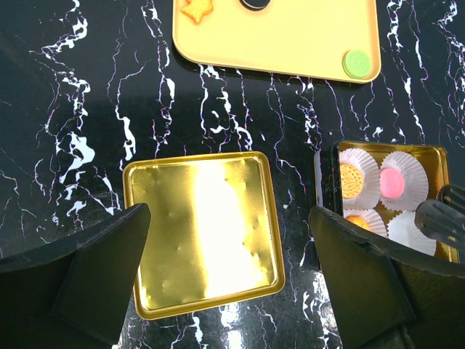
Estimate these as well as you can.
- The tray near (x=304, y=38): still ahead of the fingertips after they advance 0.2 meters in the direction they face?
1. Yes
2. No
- 1
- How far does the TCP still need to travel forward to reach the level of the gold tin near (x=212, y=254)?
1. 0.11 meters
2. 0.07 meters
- 2
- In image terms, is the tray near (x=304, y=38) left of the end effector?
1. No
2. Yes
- 1
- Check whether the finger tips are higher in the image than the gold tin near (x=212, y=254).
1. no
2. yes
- 2
